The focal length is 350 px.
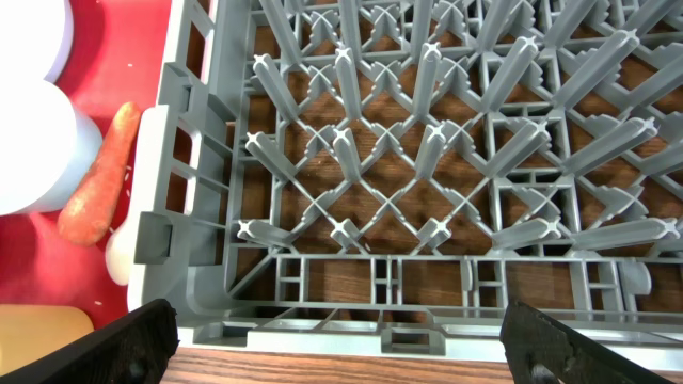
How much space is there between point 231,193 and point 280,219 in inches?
1.73

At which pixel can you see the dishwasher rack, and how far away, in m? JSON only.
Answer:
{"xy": [428, 160], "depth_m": 0.218}

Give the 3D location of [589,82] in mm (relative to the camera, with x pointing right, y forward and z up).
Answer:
(163, 222, 70)

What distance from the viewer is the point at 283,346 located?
0.17m

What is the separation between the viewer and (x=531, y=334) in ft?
0.27

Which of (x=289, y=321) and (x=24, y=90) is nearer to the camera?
(x=289, y=321)

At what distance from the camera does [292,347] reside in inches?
6.57

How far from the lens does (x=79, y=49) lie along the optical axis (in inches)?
14.01

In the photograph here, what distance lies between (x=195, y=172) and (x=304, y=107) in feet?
0.35

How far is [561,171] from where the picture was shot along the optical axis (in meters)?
0.25

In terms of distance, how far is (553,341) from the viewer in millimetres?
74

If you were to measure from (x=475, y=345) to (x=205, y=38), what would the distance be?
0.886 ft

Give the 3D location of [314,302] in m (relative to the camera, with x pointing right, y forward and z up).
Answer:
(-0.017, 0.250, -0.081)

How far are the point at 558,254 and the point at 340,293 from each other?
6.21 inches

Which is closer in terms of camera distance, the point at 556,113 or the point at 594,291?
the point at 594,291

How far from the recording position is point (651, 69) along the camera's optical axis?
0.870 feet

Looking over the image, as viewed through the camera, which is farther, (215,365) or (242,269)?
(242,269)

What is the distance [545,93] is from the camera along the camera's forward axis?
262 mm
